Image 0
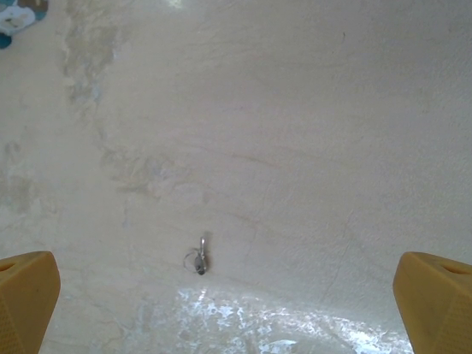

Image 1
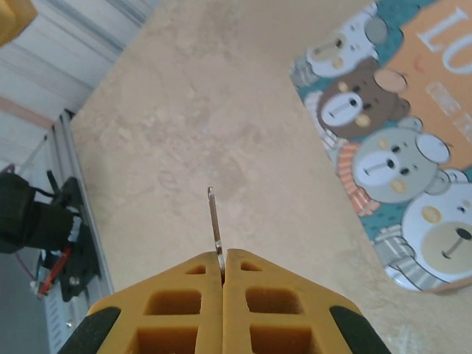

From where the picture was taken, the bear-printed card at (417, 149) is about 179 millimetres away.
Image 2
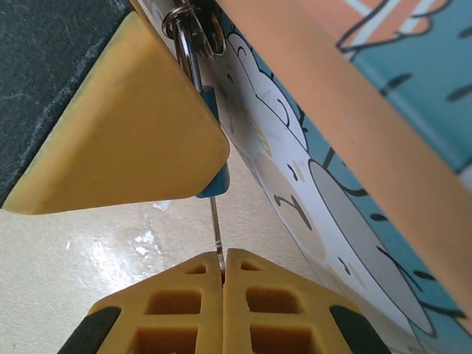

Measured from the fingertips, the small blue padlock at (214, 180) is 30 millimetres away.
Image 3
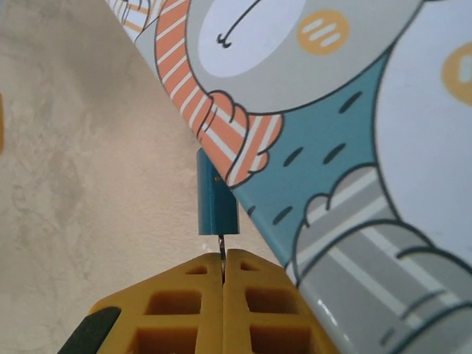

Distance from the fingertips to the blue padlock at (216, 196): 22 millimetres.
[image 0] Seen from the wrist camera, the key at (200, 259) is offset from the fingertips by 20 millimetres to the left.
